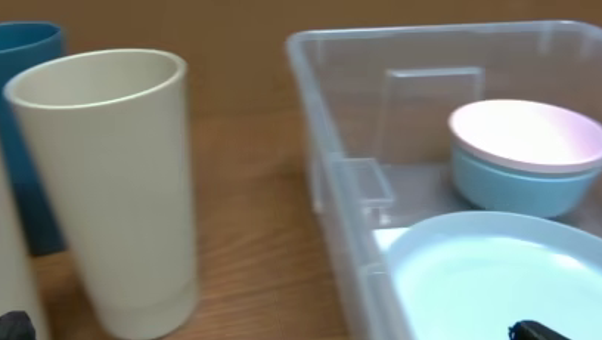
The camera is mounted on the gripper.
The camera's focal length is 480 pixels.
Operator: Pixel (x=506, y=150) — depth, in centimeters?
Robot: About 37.7 cm
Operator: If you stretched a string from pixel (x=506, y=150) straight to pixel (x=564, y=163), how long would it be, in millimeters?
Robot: About 40 mm
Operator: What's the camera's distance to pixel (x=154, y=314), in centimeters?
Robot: About 29.2 cm
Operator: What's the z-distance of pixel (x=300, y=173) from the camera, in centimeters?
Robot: About 48.5 cm
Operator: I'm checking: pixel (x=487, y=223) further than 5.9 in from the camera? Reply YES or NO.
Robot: YES
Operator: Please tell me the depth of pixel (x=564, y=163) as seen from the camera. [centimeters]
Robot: About 35.9 cm
